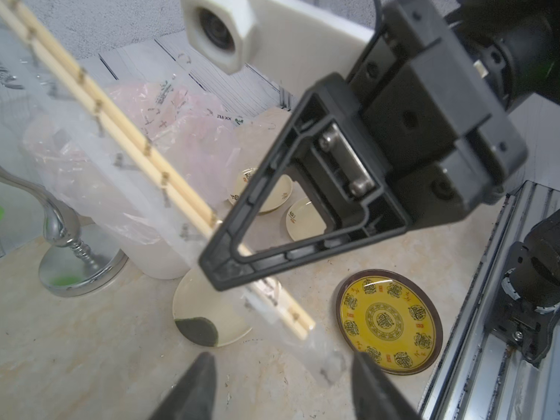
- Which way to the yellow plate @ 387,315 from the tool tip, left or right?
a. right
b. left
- a
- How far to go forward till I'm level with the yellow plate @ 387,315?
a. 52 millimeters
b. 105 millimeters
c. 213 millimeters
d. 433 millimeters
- c
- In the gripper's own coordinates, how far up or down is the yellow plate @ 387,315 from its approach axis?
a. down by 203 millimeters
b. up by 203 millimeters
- a
